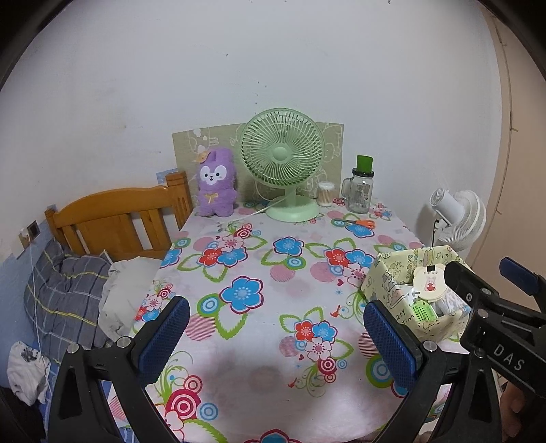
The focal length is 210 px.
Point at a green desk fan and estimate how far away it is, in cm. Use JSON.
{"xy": [281, 142], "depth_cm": 46.4}
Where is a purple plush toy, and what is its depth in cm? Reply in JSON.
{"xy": [217, 196], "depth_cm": 63.7}
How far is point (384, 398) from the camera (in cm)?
20.0
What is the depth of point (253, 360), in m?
0.28
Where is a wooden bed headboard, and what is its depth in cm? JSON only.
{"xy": [101, 216], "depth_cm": 69.2}
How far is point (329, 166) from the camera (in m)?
0.72
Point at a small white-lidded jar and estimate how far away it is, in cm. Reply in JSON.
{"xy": [327, 188], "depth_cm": 67.9}
